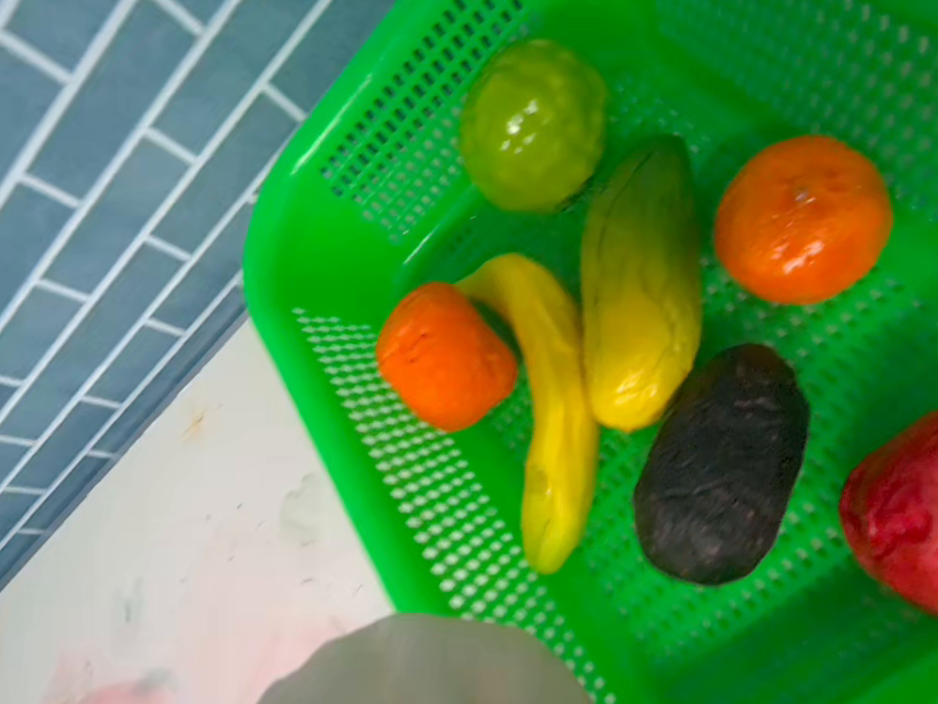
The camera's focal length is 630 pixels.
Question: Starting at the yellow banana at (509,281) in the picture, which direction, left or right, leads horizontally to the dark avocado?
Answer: Right

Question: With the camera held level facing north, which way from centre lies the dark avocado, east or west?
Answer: East

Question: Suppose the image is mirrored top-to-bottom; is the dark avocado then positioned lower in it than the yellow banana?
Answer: No

